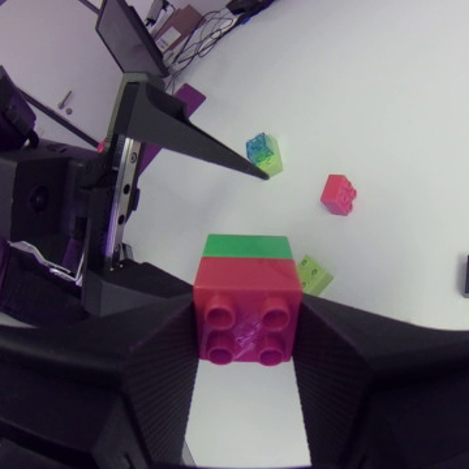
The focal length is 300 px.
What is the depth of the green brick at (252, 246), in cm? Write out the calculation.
Physical size ≈ 3.2 cm
Edge pixels: (205, 245), (289, 247)
Size in the image = √((289 - 205)² + (247 - 245)²) = 84 px
Depth = focal length · physical size / size in the image = 300 · 3.2 / 84 = 11.4 cm
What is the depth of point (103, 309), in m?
0.170
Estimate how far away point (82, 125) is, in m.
2.110
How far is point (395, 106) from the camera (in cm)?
31.7
